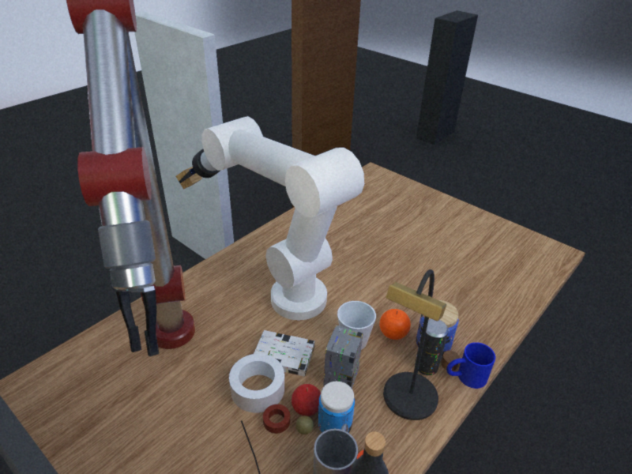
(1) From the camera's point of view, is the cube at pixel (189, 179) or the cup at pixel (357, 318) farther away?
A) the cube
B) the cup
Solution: A) the cube
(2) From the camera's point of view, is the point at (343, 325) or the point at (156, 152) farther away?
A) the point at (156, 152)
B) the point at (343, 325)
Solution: A) the point at (156, 152)
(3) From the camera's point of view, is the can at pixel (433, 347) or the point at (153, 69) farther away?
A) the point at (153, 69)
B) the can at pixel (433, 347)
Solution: A) the point at (153, 69)
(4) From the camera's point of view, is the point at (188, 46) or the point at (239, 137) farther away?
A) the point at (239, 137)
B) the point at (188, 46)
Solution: B) the point at (188, 46)
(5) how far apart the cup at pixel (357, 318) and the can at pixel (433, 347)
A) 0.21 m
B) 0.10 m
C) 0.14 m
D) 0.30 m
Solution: A) 0.21 m
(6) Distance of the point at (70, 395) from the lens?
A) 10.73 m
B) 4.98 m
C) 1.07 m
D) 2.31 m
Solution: C) 1.07 m
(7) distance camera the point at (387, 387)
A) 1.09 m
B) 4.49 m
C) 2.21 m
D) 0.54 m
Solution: A) 1.09 m
